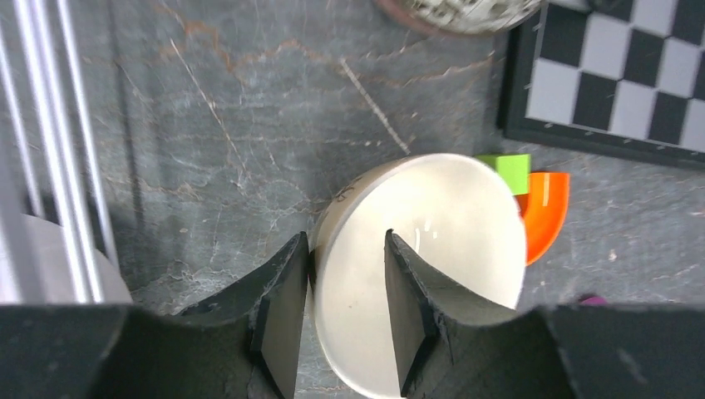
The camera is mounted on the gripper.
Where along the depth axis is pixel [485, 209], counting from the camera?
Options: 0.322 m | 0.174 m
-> 0.174 m
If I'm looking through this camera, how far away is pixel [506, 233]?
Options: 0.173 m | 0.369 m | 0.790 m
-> 0.173 m
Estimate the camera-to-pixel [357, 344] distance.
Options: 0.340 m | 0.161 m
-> 0.161 m
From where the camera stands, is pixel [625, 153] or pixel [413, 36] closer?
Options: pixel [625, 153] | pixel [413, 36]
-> pixel [413, 36]
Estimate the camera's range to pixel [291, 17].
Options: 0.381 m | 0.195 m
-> 0.195 m
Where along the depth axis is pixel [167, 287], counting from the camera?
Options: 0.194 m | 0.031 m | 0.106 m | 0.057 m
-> 0.194 m
